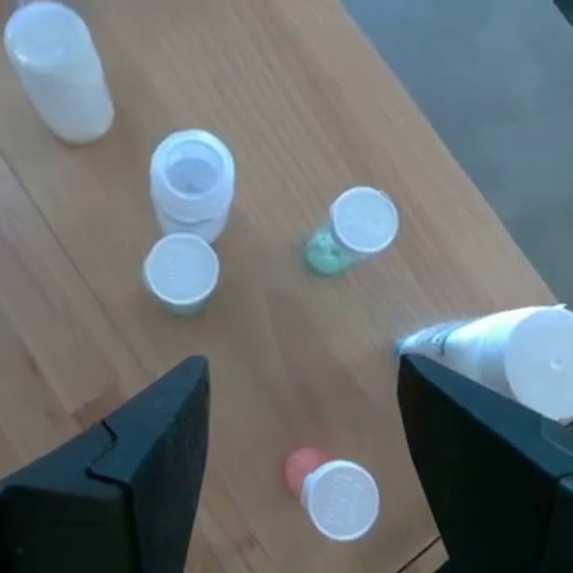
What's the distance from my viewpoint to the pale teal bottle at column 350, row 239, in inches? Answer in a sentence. From where the picture was taken, the pale teal bottle at column 350, row 239 is about 7.7 in away.
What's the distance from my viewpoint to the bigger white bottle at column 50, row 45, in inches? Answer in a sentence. From where the picture was taken, the bigger white bottle at column 50, row 45 is about 7.6 in away.
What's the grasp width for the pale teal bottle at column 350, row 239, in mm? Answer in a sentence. Side to side, the width of the pale teal bottle at column 350, row 239 is about 23 mm.
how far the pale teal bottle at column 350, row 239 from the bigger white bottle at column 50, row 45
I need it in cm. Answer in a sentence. As the crow flies, the pale teal bottle at column 350, row 239 to the bigger white bottle at column 50, row 45 is 13.5 cm.
